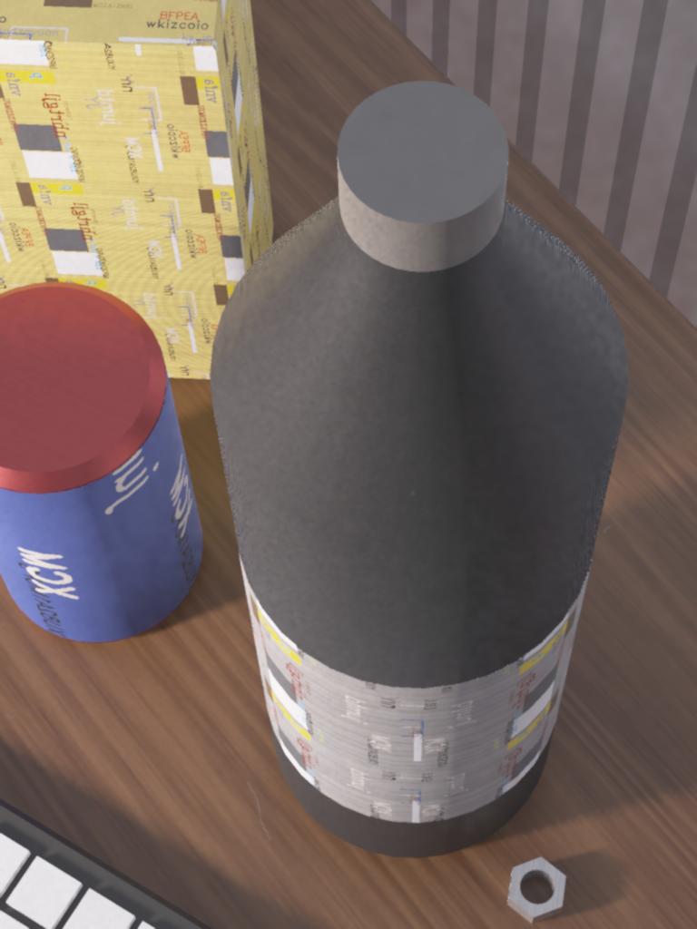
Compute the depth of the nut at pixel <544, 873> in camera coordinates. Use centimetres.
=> 59.8 cm
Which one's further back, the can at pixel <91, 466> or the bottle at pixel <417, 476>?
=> the can
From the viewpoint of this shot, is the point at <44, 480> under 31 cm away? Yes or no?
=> no
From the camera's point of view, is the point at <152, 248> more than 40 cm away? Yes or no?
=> yes
